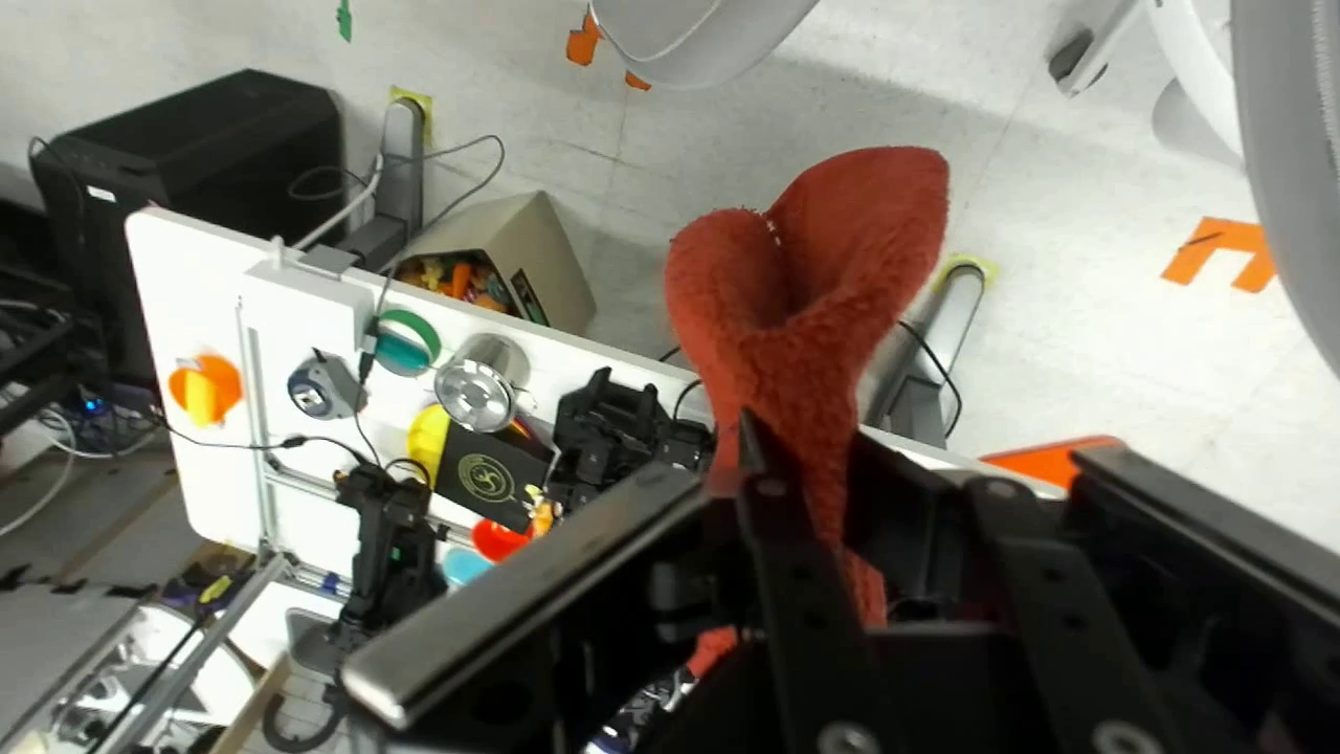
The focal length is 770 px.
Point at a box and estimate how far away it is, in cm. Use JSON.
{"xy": [495, 462], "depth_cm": 94.3}
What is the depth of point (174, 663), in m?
1.198
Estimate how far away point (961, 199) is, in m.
1.307
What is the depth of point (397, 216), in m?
1.512
